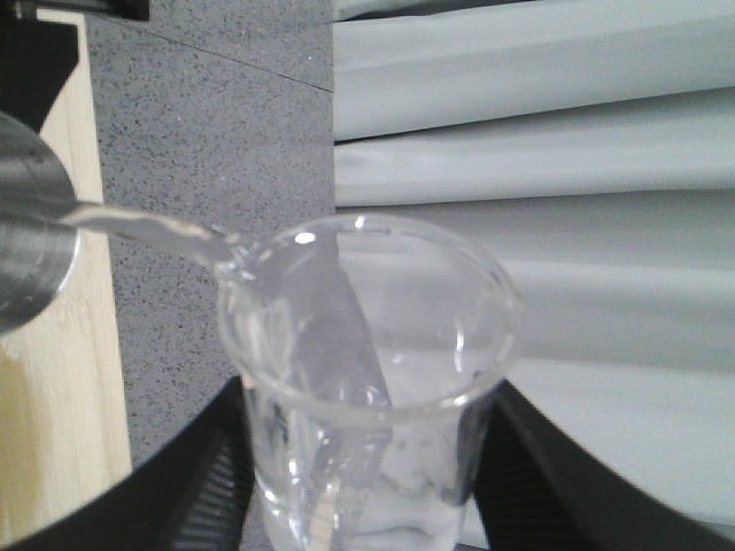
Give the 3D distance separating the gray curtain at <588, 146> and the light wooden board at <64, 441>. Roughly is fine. Roughly 463 millimetres
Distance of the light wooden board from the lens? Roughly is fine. Roughly 291 millimetres
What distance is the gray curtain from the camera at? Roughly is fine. Roughly 514 millimetres
